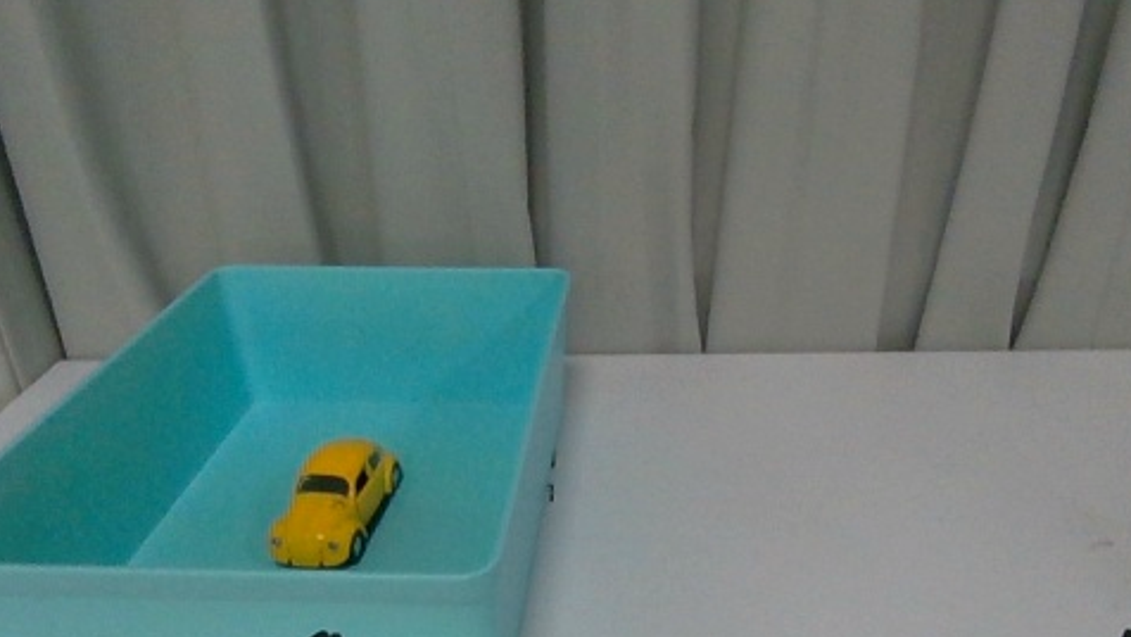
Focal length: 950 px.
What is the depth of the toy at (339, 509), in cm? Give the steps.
Physical size ≈ 4.4 cm
Opposite edges: (296, 487), (371, 527)
Size in pixels = sqrt((371 - 296)^2 + (527 - 487)^2) = 85 px
Distance from the camera = focal length * physical size / size in pixels = 950 * 4.4 / 85 = 49.2 cm
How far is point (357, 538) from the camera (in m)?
0.50
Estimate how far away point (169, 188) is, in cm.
62.6
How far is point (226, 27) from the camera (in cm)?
55.2
